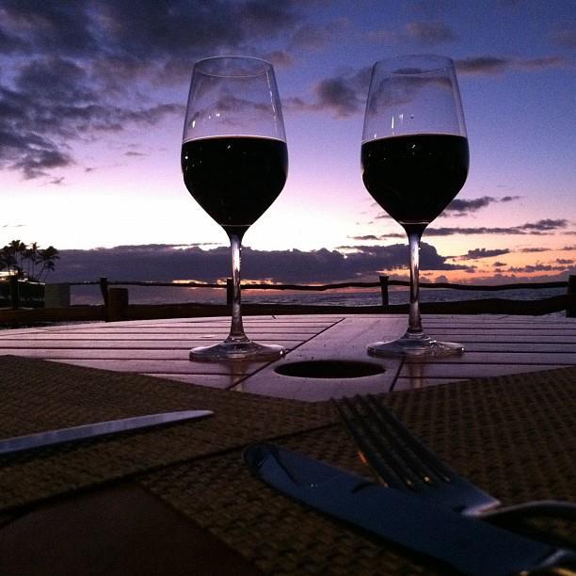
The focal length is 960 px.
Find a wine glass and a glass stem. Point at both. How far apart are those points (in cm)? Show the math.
Wine glass: pixel (235, 167), depth ~ 66.6 cm
Glass stem: pixel (414, 281), depth ~ 67.3 cm
Gap across the image ~ 14.8 cm
Depth gap = 67.3 - 66.6 = 0.7 cm
Straight-line distance = sqrt(gap across the image**2 + depth gap**2) = sqrt(14.8**2 + 0.7**2) = 14.8 cm
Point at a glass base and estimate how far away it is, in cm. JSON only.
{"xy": [237, 351], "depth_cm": 62.7}
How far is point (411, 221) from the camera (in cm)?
70.6
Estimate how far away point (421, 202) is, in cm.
70.0
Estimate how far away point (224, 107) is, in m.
0.651
